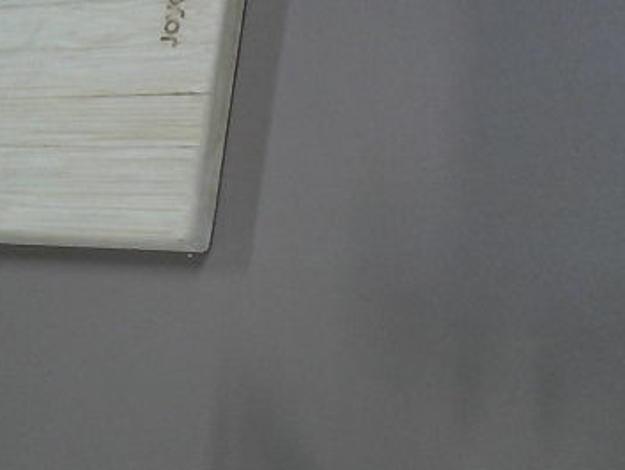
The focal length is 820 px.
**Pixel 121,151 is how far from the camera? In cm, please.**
36.5

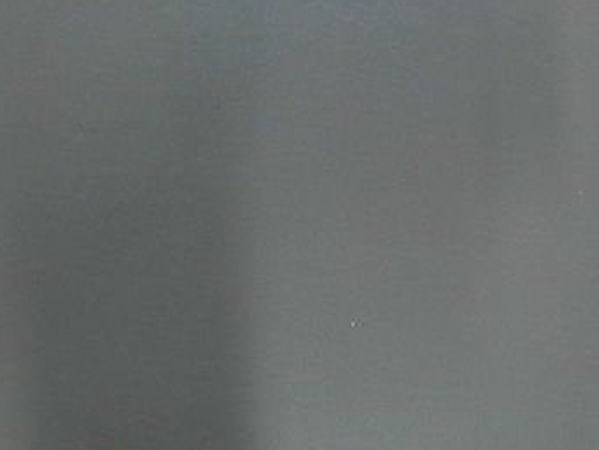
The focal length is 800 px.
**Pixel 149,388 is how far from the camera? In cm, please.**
35.1

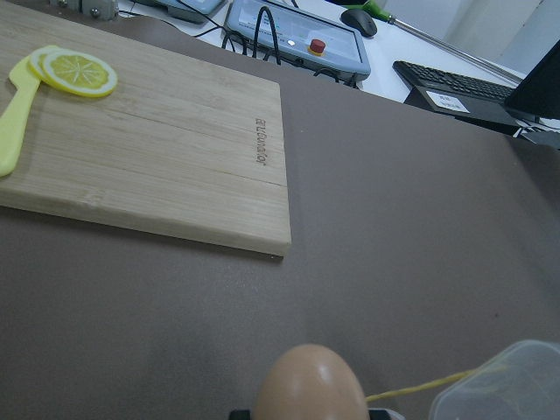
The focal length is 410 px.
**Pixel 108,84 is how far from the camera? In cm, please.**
35.0

